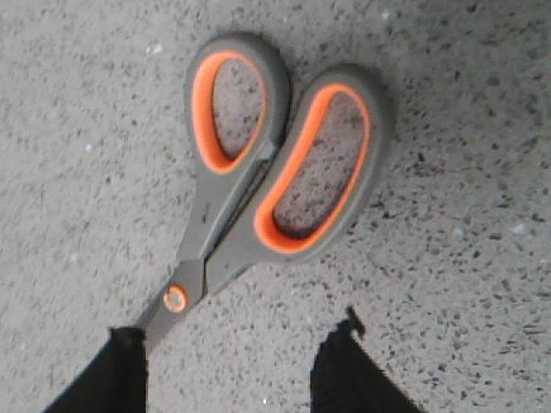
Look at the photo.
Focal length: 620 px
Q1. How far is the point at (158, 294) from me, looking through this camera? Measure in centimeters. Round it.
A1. Approx. 27 centimeters.

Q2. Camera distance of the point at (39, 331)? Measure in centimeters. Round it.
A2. Approx. 33 centimeters.

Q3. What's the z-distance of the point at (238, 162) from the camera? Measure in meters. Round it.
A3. Approx. 0.23 meters.

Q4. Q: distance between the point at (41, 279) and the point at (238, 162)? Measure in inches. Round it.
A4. Approx. 6 inches.

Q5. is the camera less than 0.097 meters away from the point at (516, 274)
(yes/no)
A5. No.

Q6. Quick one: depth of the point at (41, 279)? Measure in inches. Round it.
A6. Approx. 12 inches.

